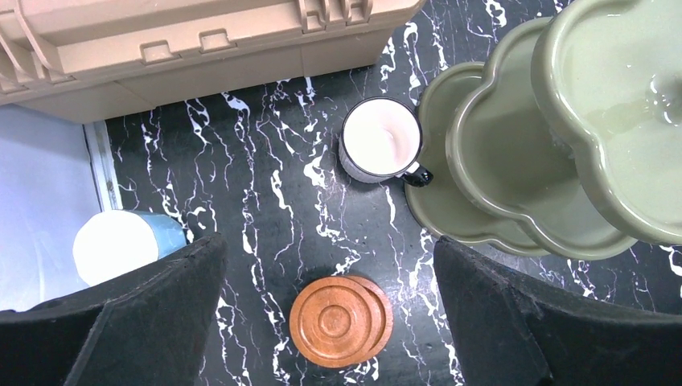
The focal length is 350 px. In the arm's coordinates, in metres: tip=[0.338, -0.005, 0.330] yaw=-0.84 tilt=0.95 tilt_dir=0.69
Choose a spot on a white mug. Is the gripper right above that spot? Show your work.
White mug: at (380, 146)
Spot straight below the gripper: (318, 227)
Error right in the image ≈ 0.064 m
Error up in the image ≈ 0.088 m
Image right, in the arm's axes = (cos(yaw), sin(yaw)) = (cos(-0.84), sin(-0.84)) = (0.667, -0.745)
Image up, in the arm's axes = (-sin(yaw), cos(yaw)) = (0.745, 0.667)
Move = error right × image right + error up × image up = 0.064 × (0.667, -0.745) + 0.088 × (0.745, 0.667) = (0.108, 0.011) m
Goal = tip + move = (0.338, -0.005) + (0.108, 0.011) = (0.446, 0.006) m
Distance to move = √(0.108² + 0.011²) = 0.109 m
Lined up (within 0.02 m)? 0.109 ≥ 0.02, so no
